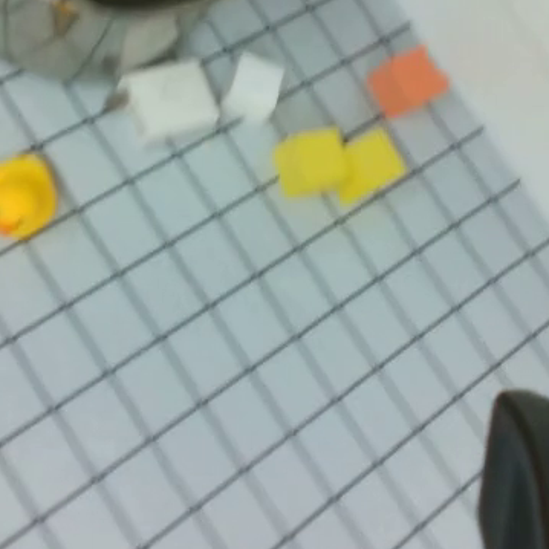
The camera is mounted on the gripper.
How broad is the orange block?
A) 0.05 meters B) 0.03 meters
A) 0.05 meters
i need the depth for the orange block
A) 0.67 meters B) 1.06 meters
A) 0.67 meters
